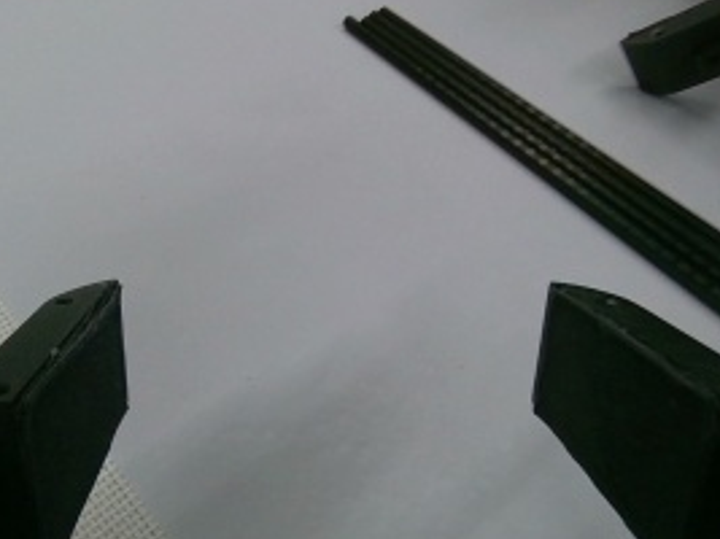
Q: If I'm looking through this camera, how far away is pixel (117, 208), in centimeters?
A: 15.4
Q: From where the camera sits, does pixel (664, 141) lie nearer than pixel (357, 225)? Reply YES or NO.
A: NO
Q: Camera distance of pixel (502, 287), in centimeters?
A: 16.1
